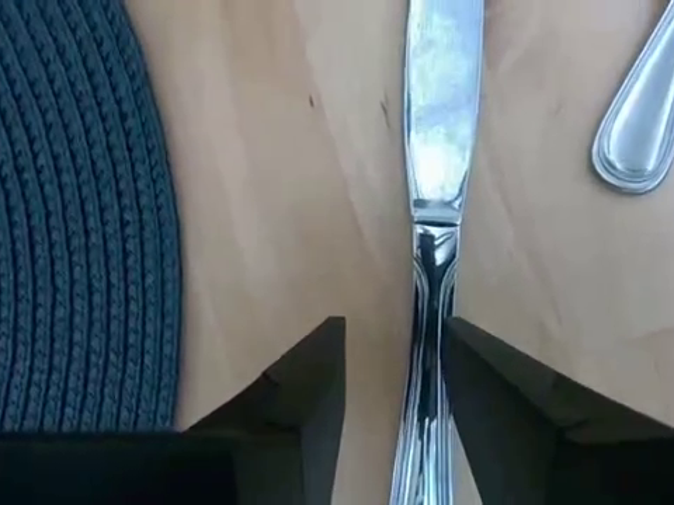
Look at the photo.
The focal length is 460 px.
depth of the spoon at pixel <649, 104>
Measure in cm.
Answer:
11.2 cm
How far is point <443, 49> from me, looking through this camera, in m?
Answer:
0.114 m
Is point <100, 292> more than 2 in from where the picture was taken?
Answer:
Yes
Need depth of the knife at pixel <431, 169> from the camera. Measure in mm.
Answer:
114 mm
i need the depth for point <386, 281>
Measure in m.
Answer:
0.118 m
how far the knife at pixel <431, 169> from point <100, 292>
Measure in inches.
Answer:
3.7 in
